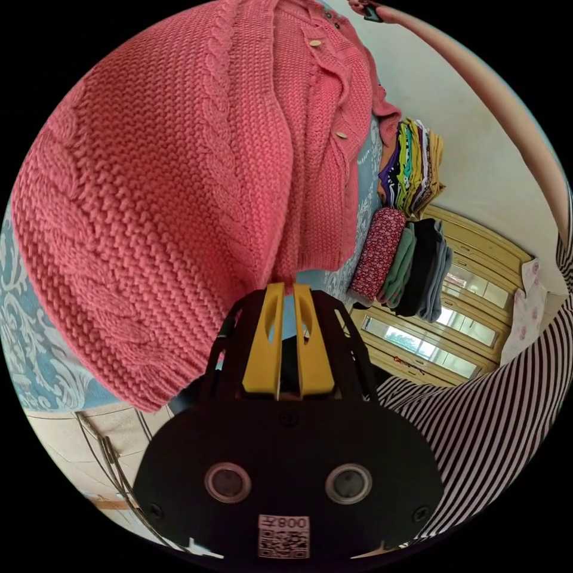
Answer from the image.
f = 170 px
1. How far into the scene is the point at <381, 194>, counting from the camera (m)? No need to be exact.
0.58m, roughly.
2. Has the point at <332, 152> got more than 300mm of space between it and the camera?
no
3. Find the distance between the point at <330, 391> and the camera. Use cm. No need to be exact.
That's 6cm.
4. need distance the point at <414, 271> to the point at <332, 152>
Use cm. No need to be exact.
They're about 56cm apart.
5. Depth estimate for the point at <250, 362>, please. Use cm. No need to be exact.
About 7cm from the camera.
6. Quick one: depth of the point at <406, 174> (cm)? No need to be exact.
That's 45cm.
